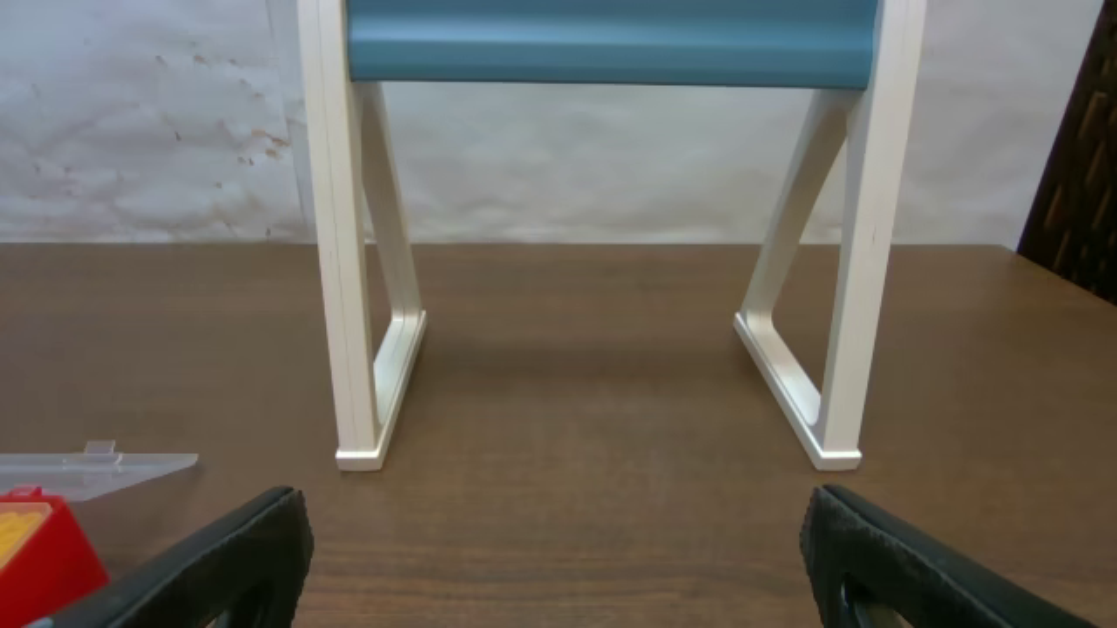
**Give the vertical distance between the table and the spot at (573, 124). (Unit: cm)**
approximately 12.3 cm

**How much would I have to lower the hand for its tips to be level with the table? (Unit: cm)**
approximately 17.0 cm

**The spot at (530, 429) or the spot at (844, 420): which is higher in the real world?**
the spot at (844, 420)

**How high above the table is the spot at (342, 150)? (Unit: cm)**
approximately 17.3 cm

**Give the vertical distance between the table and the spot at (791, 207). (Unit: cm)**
approximately 12.0 cm

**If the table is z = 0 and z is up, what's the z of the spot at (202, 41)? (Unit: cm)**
approximately 19.5 cm

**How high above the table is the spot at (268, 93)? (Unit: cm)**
approximately 15.1 cm

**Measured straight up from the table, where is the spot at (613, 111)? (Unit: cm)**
approximately 13.6 cm

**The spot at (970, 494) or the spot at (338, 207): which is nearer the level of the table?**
the spot at (970, 494)

